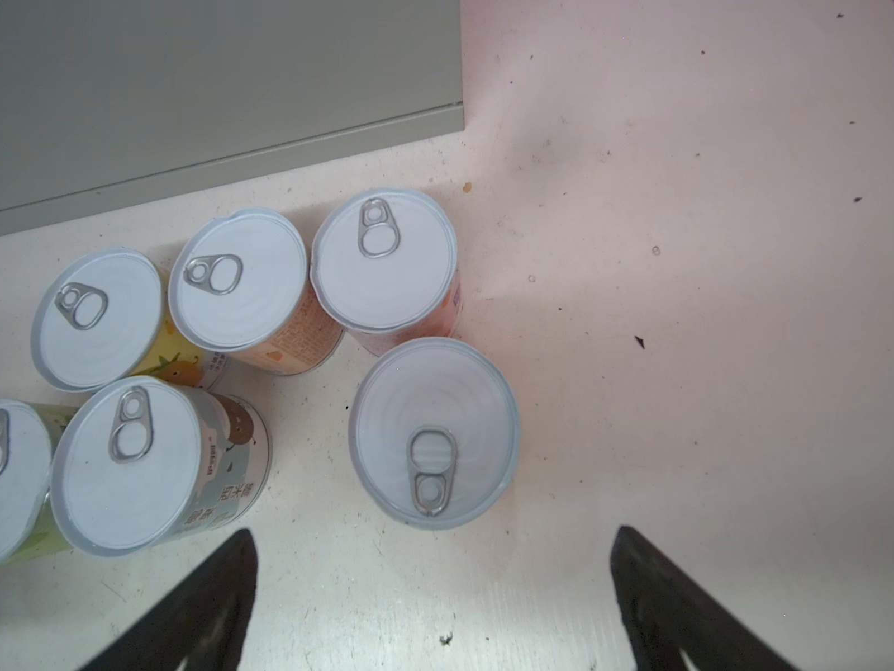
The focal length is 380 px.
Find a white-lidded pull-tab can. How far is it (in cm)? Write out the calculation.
Location: (161, 469)
Endpoints: (131, 377), (179, 536)
Size in the image = sqrt((179 - 131)^2 + (536 - 377)^2) = 166 px
Real size: about 7.5 cm
Distance = focal length * real size / size in the image = 380 * 7.5 / 166 = 17.2 cm
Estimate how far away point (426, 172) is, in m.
0.269
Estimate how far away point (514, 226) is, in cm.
24.9
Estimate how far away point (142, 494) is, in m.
0.170
